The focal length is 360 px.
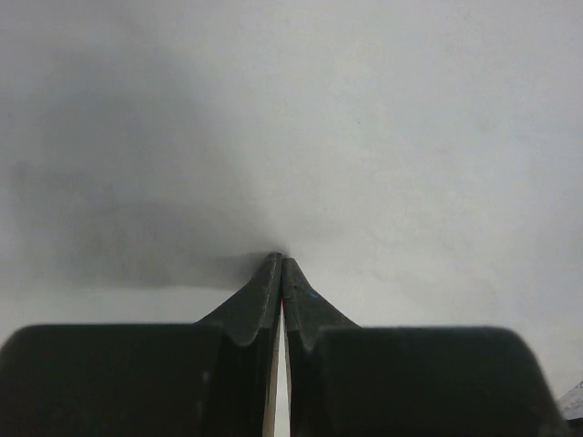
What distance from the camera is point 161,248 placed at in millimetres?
135

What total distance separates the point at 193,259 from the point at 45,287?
0.055 meters

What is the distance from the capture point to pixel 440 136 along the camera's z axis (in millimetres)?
134

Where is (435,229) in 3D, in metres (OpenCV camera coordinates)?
(0.069, 0.004, 0.163)

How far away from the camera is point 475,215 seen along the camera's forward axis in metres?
0.163

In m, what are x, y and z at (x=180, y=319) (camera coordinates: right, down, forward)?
(-0.046, 0.043, 0.159)

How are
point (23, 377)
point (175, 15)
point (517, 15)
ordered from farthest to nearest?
point (517, 15) → point (175, 15) → point (23, 377)

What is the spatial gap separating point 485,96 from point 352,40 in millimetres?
58

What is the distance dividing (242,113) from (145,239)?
5.9cm

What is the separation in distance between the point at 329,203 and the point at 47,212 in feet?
0.323

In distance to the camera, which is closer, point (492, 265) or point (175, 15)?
point (175, 15)

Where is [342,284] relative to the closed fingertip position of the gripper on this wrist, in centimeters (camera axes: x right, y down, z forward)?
(2.9, 1.2, 2.1)

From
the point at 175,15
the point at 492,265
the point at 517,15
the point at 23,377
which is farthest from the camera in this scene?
the point at 492,265

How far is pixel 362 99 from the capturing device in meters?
0.119

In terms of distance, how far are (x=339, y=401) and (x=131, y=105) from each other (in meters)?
0.101

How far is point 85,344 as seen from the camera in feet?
0.107

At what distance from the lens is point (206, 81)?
0.343 ft

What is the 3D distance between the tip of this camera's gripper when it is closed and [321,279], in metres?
0.025

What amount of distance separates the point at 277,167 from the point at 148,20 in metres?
0.058

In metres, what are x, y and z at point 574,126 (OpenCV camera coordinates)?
(0.120, -0.040, 0.146)

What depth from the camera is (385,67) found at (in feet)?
0.374

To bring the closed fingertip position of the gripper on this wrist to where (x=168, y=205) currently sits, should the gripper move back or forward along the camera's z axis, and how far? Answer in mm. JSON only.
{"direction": "back", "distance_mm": 24}

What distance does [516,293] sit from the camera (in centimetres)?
21.0

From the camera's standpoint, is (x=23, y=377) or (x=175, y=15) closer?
(x=23, y=377)

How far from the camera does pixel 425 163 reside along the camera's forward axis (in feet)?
0.458

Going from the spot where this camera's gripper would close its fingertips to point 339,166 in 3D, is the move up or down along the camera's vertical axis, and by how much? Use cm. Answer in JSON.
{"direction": "up", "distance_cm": 3.8}
